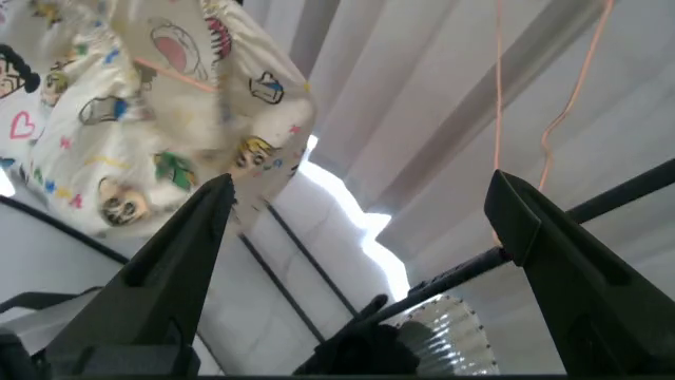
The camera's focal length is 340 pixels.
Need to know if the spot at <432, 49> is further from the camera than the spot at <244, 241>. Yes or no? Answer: no
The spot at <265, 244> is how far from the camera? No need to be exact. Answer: 115 centimeters
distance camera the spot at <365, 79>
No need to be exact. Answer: 106 centimeters
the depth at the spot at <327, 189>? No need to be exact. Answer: 132 centimeters
